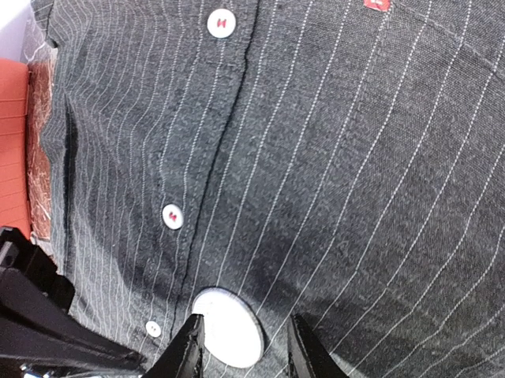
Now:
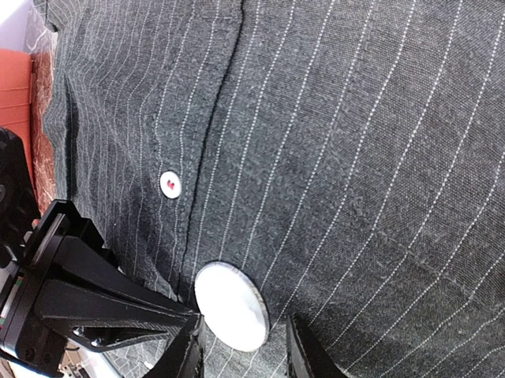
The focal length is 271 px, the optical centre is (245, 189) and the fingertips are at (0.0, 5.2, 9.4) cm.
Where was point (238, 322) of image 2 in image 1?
[234, 341]
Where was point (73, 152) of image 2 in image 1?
[72, 171]
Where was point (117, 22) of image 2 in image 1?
[120, 49]
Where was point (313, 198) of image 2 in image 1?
[305, 240]
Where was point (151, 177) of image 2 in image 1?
[154, 208]
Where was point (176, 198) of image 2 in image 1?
[177, 229]
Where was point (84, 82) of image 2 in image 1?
[86, 106]
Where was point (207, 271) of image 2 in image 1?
[205, 295]
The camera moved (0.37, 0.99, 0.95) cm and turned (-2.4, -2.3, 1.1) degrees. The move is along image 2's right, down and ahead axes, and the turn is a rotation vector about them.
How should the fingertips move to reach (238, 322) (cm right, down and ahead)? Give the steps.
Same point in image 1: (234, 341)
Lens distortion: large, but it has little effect on this depth
With the camera's turn undone = (234, 341) rotated by (2.4, 2.3, -1.1) degrees = (248, 326)
Shift in x = 248 - 238 = 10 px
Pixels from centre = 248 - 245 = 3 px
Depth = (focal length × move right - pixels from centre × move ahead) / shift = (271 × 0.37 - 3 × 0.95) / 10 = (100.27 - 2.85) / 10 = 97.42 / 10 = 9.7 cm
Right of the camera ≈ -0.3 cm
Down from the camera ≈ 5.2 cm
From the fingertips = (right, down, depth) - fingertips = (-0.3, 5.2, 9.7) - (0.0, 5.2, 9.4) = (-0.3, 0.0, 0.3) cm
Between the fingers? yes
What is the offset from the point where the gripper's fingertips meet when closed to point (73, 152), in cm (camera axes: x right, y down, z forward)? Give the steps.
Same point in image 1: (72, 171)
Lens distortion: large, but it has little effect on this depth
With the camera's turn undone = (72, 171) rotated by (2.4, 2.3, -1.1) degrees = (86, 163)
Shift in x = 86 - 73 = 13 px
Pixels from centre = 86 - 245 = -159 px
Depth = (focal length × move right - pixels from centre × move ahead) / shift = (271 × 0.37 - (-159) × 0.95) / 13 = (100.27 - (-151.05)) / 13 = 251.32 / 13 = 19.3 cm
Right of the camera ≈ -14.3 cm
Down from the camera ≈ -3.1 cm
From the fingertips = (right, down, depth) - fingertips = (-14.3, -3.1, 19.3) - (0.0, 5.2, 9.4) = (-14.3, -8.3, 9.9) cm
Between the fingers? no
